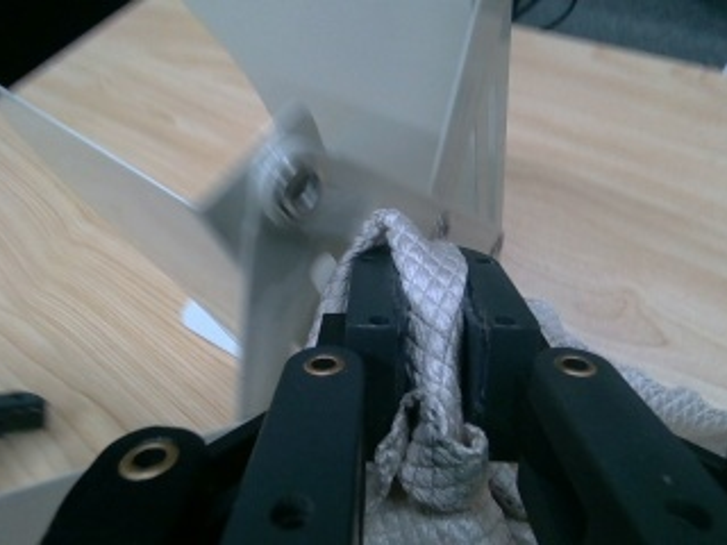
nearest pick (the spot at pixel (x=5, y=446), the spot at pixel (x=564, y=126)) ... The spot at pixel (x=5, y=446).
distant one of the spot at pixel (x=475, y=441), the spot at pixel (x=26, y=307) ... The spot at pixel (x=26, y=307).
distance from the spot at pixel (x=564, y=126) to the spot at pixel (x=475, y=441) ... 24 cm.
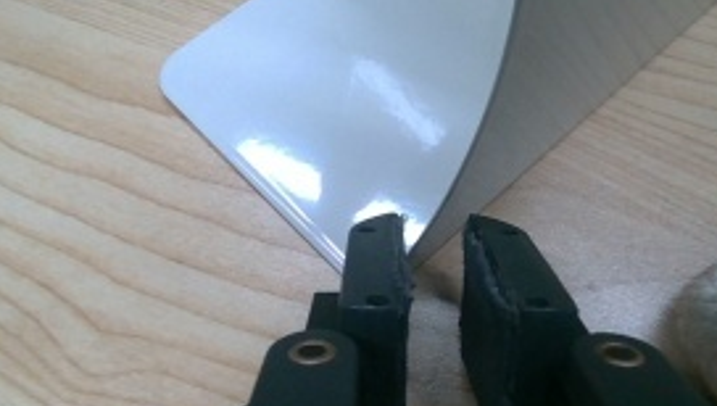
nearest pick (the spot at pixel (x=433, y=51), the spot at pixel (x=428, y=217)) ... The spot at pixel (x=428, y=217).
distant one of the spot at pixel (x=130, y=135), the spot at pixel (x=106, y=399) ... The spot at pixel (x=130, y=135).
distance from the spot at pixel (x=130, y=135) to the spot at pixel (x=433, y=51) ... 8 cm.
